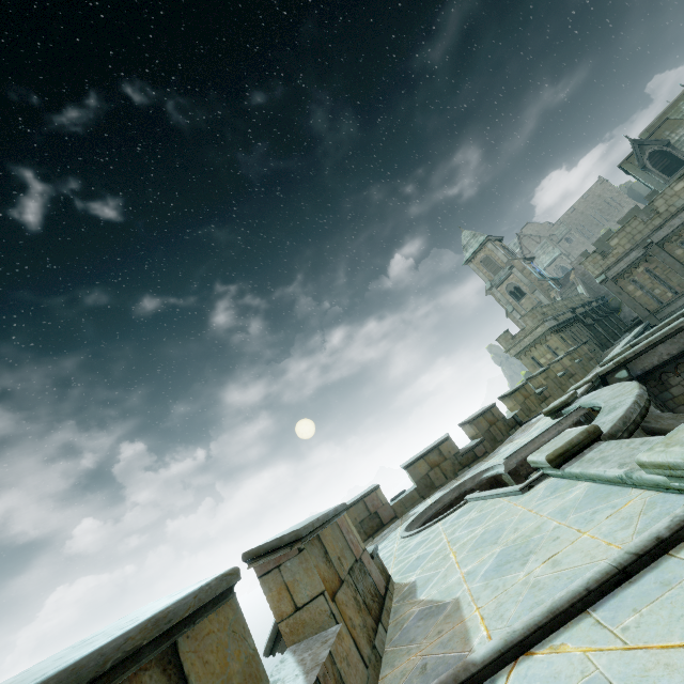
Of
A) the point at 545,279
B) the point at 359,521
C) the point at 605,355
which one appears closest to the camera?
the point at 359,521

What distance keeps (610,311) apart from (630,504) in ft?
146

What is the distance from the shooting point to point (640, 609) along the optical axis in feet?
6.57

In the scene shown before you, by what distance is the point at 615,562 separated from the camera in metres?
2.37

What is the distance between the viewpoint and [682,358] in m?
11.7

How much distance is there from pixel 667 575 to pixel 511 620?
1.17 meters

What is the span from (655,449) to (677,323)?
1227 centimetres

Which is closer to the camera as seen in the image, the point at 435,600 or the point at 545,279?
the point at 435,600

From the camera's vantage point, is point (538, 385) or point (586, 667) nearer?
point (586, 667)

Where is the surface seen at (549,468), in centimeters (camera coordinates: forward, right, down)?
(532, 323, 197)

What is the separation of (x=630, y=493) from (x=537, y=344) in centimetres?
2854

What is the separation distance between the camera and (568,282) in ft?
157

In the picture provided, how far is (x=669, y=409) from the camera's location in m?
12.1

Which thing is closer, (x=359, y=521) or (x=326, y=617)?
(x=326, y=617)

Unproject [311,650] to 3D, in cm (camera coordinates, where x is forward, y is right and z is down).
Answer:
(292, -26, 263)

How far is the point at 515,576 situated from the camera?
10.8 feet

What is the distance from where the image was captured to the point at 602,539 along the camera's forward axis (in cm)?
294

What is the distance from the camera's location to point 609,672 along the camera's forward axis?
1.76 metres

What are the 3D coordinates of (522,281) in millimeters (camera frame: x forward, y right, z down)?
(49656, 26147, -8767)

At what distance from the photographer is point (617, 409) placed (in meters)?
6.16

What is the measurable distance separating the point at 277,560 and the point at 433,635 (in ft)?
5.43

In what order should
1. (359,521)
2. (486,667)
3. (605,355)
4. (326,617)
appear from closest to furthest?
(486,667) < (326,617) < (359,521) < (605,355)

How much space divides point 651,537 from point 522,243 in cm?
8865
